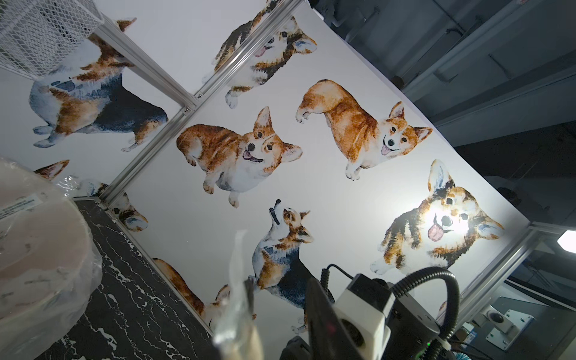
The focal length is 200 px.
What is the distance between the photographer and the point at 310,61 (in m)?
0.713

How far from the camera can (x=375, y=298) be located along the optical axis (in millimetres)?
141

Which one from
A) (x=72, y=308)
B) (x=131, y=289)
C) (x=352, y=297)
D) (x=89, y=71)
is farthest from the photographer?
(x=131, y=289)

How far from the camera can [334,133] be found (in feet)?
2.281

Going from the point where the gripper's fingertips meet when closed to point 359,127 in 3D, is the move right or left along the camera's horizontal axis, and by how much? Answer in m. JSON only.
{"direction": "right", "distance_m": 0.267}

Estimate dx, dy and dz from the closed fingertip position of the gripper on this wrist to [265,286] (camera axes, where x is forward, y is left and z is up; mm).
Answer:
(572, 55, -293)

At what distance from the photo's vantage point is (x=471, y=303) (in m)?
0.597

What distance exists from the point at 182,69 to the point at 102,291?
1.805 ft

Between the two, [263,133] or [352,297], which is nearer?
[352,297]

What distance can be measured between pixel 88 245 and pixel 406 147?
801mm

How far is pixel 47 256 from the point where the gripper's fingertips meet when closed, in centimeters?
27.7

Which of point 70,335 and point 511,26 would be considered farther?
point 511,26

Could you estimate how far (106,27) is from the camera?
338 mm

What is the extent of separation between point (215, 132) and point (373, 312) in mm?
685

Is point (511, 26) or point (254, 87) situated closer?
point (254, 87)

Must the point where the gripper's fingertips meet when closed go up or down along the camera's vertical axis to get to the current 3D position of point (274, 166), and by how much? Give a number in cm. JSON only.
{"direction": "up", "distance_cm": 8.3}

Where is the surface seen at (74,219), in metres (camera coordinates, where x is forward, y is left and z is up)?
(0.243, 0.251, -0.049)

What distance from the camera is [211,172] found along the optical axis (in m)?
0.699

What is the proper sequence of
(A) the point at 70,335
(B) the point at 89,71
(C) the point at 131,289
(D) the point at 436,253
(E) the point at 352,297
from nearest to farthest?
(E) the point at 352,297, (A) the point at 70,335, (B) the point at 89,71, (C) the point at 131,289, (D) the point at 436,253

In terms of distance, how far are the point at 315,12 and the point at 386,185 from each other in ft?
2.043

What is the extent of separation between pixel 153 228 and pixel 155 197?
0.331 ft

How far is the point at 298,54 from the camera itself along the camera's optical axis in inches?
28.18

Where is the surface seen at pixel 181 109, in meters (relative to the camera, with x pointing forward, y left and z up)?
(0.680, 0.338, 0.210)

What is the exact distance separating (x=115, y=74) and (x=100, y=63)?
38 mm

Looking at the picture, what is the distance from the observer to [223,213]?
2.260 ft

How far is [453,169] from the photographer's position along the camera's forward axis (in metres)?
0.662

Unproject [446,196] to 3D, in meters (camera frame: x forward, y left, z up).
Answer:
(0.656, -0.538, -0.064)
